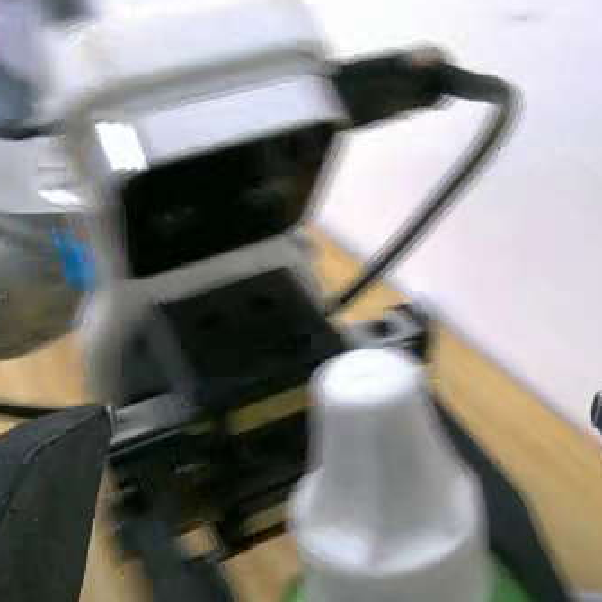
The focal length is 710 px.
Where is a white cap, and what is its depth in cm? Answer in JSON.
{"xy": [387, 518], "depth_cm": 9.7}
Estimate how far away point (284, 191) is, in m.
0.140
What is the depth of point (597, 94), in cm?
30.5
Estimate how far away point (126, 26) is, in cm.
11.4
